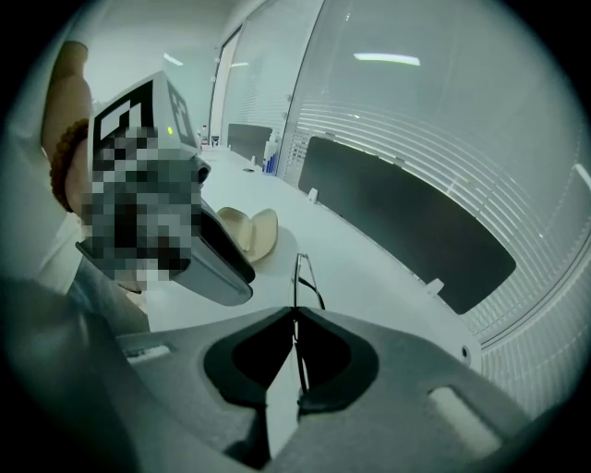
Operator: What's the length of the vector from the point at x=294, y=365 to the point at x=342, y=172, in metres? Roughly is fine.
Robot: Roughly 0.53 m in a straight line.
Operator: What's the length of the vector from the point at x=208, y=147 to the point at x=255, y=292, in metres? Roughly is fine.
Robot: Roughly 1.60 m in a straight line.
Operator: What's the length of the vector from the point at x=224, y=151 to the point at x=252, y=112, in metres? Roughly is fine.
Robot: Roughly 0.46 m in a straight line.
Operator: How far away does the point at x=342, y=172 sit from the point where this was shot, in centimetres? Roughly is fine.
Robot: That's 46 cm.
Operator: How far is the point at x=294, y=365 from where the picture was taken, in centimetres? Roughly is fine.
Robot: 15 cm, roughly.
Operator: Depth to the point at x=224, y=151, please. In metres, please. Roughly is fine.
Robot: It's 1.08 m away.
